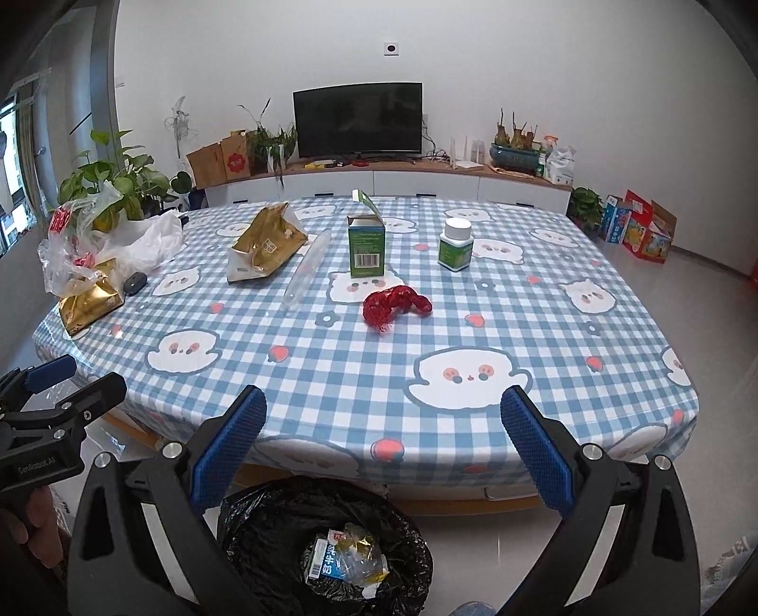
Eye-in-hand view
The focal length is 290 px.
Please tell me how long the small white-capped bottle is.
Roughly 79 millimetres.
Give the 3D distance separating the small white-capped bottle located at (455, 244) and the open green box located at (366, 249).
Just about 122 millimetres.
How much distance separates the camera from the black bag?
334 millimetres from the camera.
